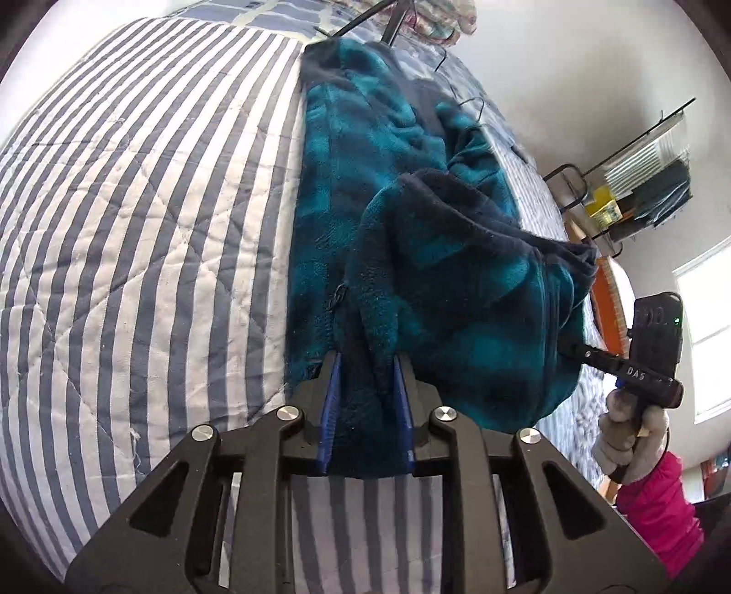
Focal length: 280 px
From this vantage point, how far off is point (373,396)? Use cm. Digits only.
12.0
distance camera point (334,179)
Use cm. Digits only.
17.4
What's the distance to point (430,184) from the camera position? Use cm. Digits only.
13.0
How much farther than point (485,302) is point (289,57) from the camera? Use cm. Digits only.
13.0
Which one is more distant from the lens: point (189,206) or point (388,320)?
point (189,206)
